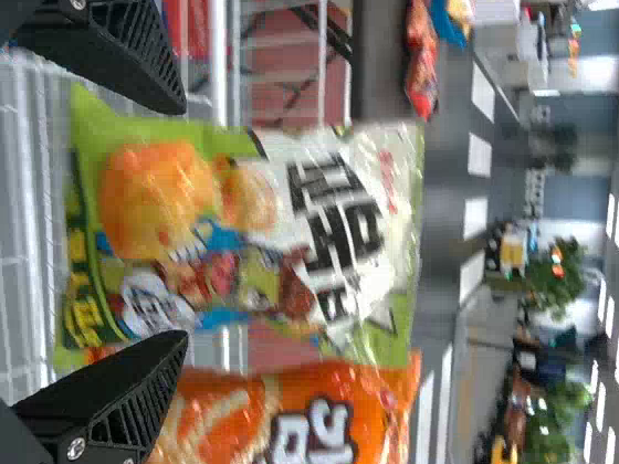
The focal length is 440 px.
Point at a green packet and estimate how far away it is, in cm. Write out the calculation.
Pixel: (205, 228)
Endpoints: (67, 227), (418, 249)
Apparent span = sqrt((418 - 67)**2 + (249 - 227)**2) = 352 px
True span ~ 20.9 cm
Distance = focal length * true span / apparent span = 440 * 20.9 / 352 = 26.1 cm
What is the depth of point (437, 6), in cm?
130.3
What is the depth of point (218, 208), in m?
0.245
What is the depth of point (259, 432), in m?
0.266
